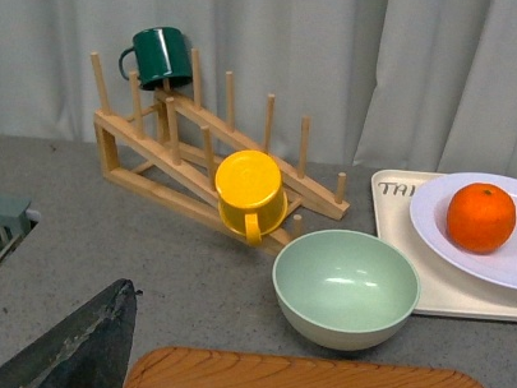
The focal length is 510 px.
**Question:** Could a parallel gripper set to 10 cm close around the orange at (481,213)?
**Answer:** Yes.

